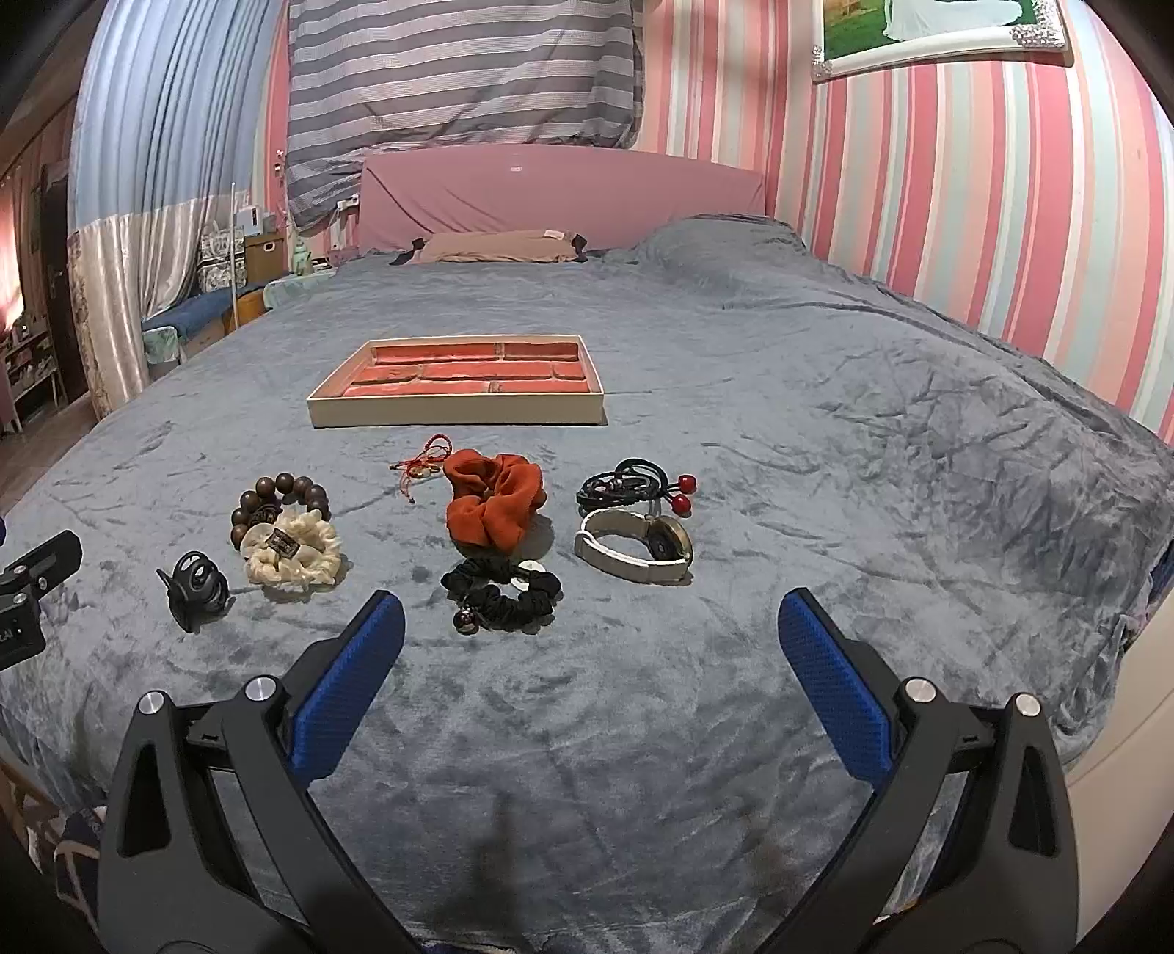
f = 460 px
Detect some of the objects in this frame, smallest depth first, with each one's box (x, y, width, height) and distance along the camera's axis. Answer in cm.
black scrunchie: [440, 556, 121, 73], 25.3 cm
cream scrunchie: [240, 510, 101, 76], 26.6 cm
orange scrunchie: [444, 449, 103, 105], 29.4 cm
white wristwatch: [575, 508, 118, 75], 31.3 cm
brown wooden bead bracelet: [230, 472, 100, 78], 32.0 cm
red string bracelet: [390, 434, 63, 69], 39.1 cm
black hair tie: [576, 458, 121, 59], 39.2 cm
shallow compartment box: [307, 335, 298, 92], 58.9 cm
beige pillow: [412, 230, 174, 33], 176.1 cm

